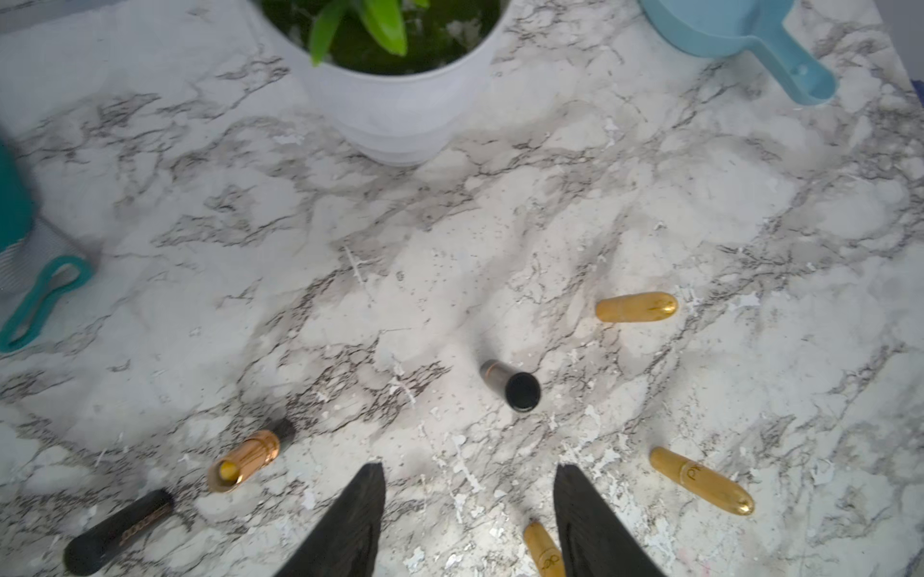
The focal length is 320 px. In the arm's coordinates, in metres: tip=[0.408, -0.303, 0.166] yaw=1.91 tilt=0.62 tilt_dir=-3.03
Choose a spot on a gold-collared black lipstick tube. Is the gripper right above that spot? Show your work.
Gold-collared black lipstick tube: pixel (107, 539)
Spot straight below the gripper: (435, 395)
Offset right in the picture ~ -0.174 m
Offset up in the picture ~ -0.058 m
Picture right, in the arm's axes = (cos(yaw), sin(yaw)) = (cos(1.91), sin(1.91)) = (-0.333, 0.943)
Picture up, in the arm's axes = (-sin(yaw), cos(yaw)) = (-0.943, -0.333)
Move = offset right * picture right + offset up * picture up = -0.174 * (-0.333, 0.943) + (-0.058) * (-0.943, -0.333) = (0.113, -0.145) m
Target = tip + move = (0.408, -0.303) + (0.113, -0.145) = (0.521, -0.448) m
Length of the move = sqrt(0.113**2 + (-0.145)**2) = 0.184 m
Lined up (within 0.02 m)? 0.184 >= 0.02, so no
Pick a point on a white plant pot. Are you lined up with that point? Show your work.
White plant pot: pixel (396, 115)
Spot straight below the gripper: (435, 395)
Offset right in the picture ~ -0.027 m
Offset up in the picture ~ 0.142 m
Picture right, in the arm's axes = (cos(yaw), sin(yaw)) = (cos(1.91), sin(1.91)) = (-0.333, 0.943)
Picture up, in the arm's axes = (-sin(yaw), cos(yaw)) = (-0.943, -0.333)
Move = offset right * picture right + offset up * picture up = -0.027 * (-0.333, 0.943) + 0.142 * (-0.943, -0.333) = (-0.125, -0.073) m
Target = tip + move = (0.408, -0.303) + (-0.125, -0.073) = (0.283, -0.376) m
Length of the move = sqrt((-0.125)**2 + (-0.073)**2) = 0.145 m
Lined up (within 0.02 m)? 0.145 >= 0.02, so no
